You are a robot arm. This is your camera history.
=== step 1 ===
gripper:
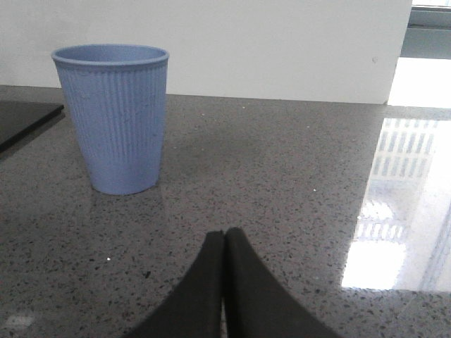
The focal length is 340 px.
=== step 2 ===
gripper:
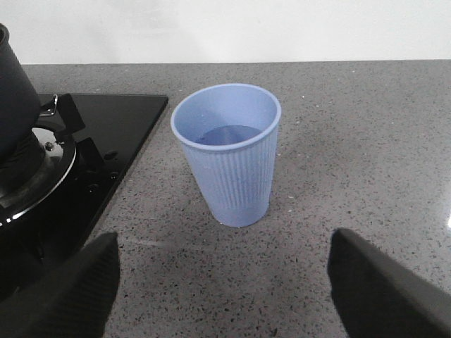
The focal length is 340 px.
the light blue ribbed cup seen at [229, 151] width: 7.1 cm.
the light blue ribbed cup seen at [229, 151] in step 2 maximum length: 11.6 cm.
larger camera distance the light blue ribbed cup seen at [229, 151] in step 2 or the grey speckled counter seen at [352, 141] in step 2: The grey speckled counter.
